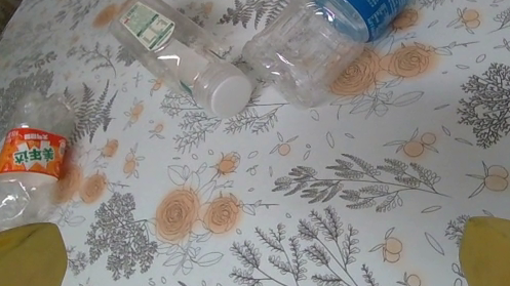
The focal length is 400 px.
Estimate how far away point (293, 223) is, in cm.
25.9
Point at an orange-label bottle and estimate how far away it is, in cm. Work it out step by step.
Location: (30, 151)
Edges: (29, 171), (31, 128)
Size in the image = sqrt((31 - 29)^2 + (171 - 128)^2) = 43 px
Actual size: about 4.0 cm
Depth = focal length * actual size / size in the image = 400 * 4.0 / 43 = 37.2 cm
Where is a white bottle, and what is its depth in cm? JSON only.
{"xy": [166, 41], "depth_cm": 33.2}
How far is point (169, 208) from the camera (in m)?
0.31
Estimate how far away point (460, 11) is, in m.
0.28
